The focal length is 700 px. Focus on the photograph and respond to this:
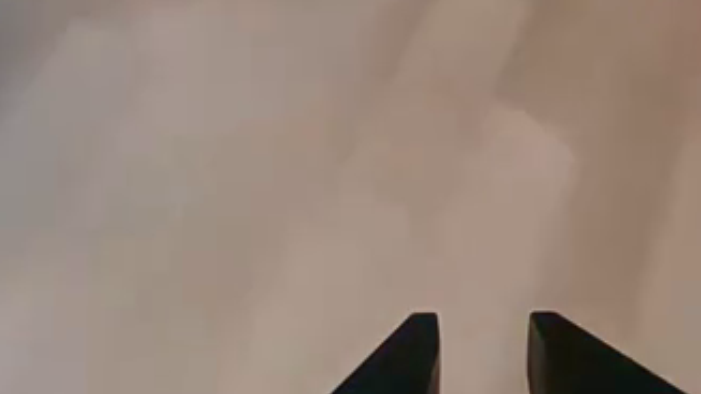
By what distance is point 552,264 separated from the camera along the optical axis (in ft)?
0.96

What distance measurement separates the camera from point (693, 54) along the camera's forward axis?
1.181ft

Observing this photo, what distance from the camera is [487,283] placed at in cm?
28.7

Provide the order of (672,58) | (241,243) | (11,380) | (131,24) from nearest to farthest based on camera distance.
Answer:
(11,380)
(241,243)
(131,24)
(672,58)

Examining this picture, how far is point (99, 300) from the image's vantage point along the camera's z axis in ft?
0.89

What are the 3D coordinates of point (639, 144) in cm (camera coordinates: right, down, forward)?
(14.2, -2.6, 32.9)

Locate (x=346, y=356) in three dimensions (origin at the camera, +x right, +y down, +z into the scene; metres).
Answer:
(-0.001, 0.062, 0.267)

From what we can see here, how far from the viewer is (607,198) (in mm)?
312

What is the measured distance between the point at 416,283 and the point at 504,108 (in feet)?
0.34

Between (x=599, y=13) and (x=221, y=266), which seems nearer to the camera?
(x=221, y=266)

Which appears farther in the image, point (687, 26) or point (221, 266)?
point (687, 26)

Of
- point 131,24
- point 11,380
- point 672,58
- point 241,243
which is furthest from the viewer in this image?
point 672,58

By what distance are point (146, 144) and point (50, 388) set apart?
0.10m

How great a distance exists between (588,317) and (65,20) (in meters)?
0.27

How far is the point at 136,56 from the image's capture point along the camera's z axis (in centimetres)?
32.3

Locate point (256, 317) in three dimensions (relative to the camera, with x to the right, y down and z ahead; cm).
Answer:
(-3.6, 4.7, 27.2)

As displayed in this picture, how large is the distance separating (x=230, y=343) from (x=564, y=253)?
0.479ft

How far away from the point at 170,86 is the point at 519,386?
198mm

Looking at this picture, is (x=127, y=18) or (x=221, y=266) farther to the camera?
(x=127, y=18)

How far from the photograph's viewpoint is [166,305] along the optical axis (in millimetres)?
271

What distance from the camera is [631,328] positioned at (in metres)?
0.28

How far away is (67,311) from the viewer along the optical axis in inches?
10.49

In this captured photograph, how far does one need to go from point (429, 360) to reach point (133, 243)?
21.8 cm
